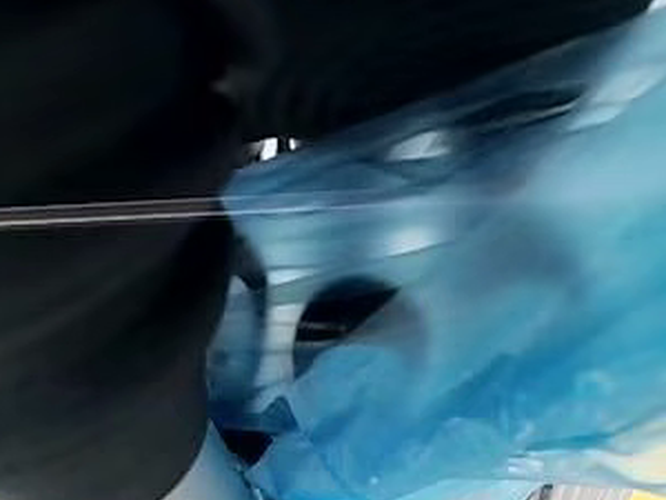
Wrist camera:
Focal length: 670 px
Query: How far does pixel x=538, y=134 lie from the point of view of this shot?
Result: Somewhere near 0.146 metres.
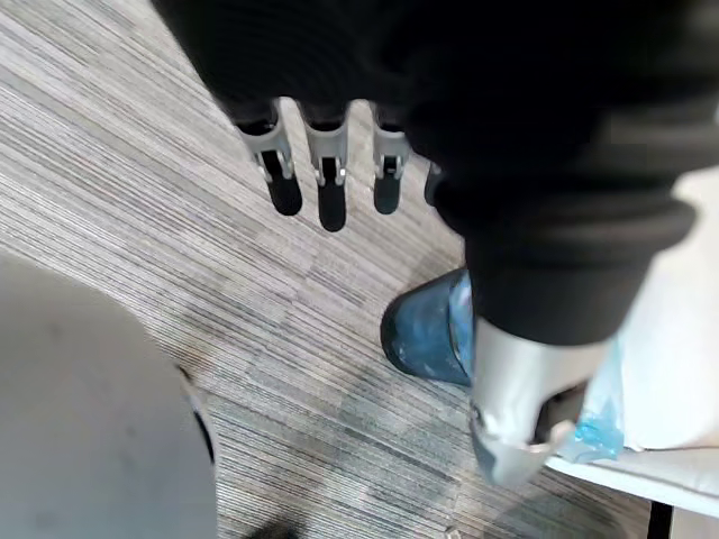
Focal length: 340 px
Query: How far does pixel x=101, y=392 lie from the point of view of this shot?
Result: Somewhere near 0.095 metres.
